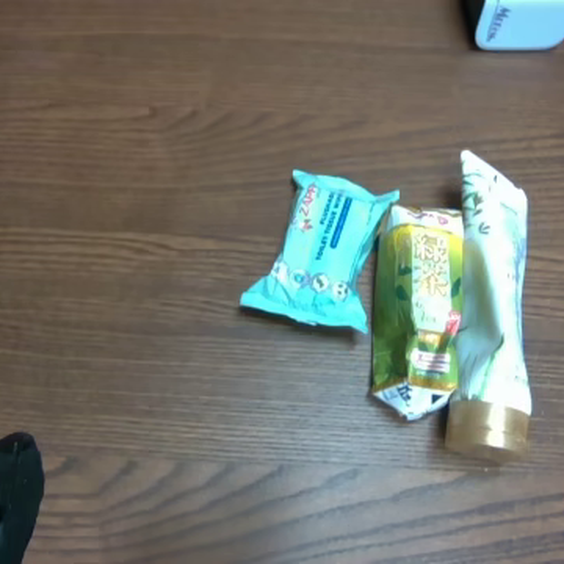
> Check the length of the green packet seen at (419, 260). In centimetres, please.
14.0
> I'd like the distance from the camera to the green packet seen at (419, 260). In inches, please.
12.9
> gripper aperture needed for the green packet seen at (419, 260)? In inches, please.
2.4
